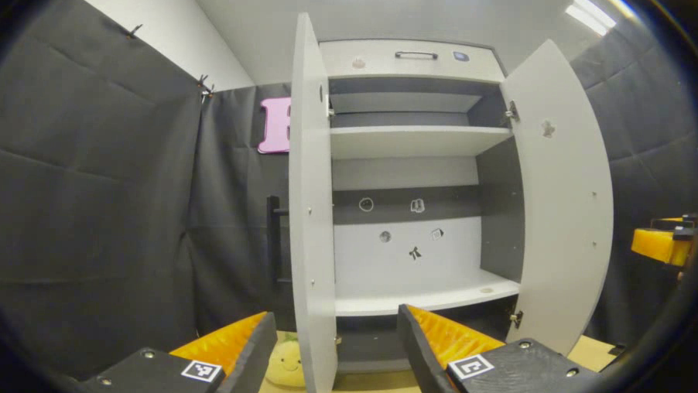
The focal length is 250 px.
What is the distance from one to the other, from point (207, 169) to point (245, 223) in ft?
0.55

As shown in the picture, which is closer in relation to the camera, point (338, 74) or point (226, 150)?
point (338, 74)

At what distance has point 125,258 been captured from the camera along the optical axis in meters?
0.31

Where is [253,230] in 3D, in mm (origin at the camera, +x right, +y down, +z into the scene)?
(-198, 83, 485)

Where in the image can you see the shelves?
(415, 138)

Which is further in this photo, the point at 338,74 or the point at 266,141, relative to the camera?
the point at 266,141

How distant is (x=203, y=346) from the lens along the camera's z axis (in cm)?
8.1

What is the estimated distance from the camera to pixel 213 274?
1.561 feet

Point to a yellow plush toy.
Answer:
(286, 364)

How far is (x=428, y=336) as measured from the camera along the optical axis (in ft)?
0.34

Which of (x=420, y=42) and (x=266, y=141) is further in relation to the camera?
(x=266, y=141)

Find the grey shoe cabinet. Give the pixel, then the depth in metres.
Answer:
(412,61), 0.252 metres

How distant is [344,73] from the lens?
25.2 cm

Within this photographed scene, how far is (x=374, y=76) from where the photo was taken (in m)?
0.25

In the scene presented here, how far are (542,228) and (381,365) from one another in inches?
9.88

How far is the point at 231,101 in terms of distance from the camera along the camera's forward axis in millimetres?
500

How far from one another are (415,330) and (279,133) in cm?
48.2

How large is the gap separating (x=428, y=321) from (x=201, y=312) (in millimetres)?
589

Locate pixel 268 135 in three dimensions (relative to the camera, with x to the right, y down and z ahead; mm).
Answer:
(-169, -146, 491)

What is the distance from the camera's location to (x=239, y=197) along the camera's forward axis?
19.17 inches
